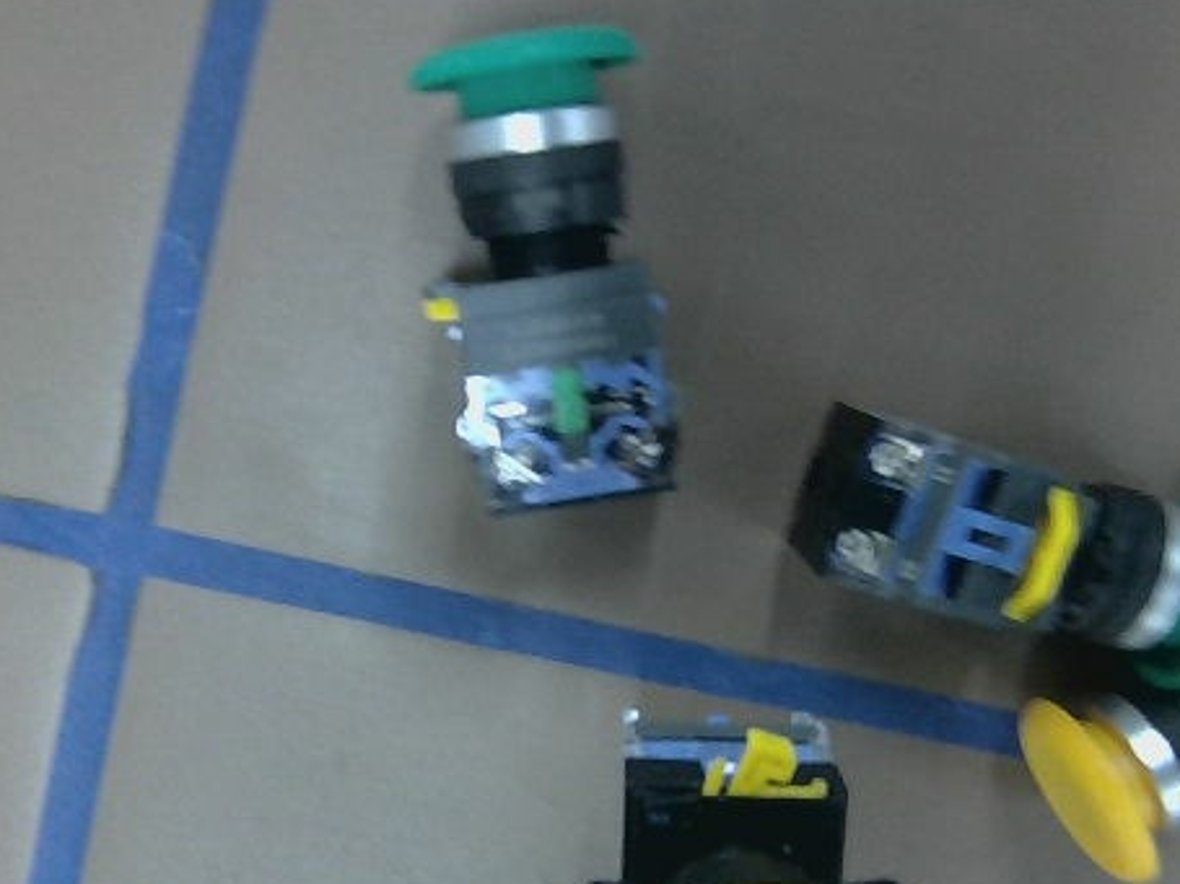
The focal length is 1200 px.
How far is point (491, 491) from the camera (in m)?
0.205
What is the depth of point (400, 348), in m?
0.226
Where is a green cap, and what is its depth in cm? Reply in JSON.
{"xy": [517, 71], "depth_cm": 18.6}
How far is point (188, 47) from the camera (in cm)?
21.3
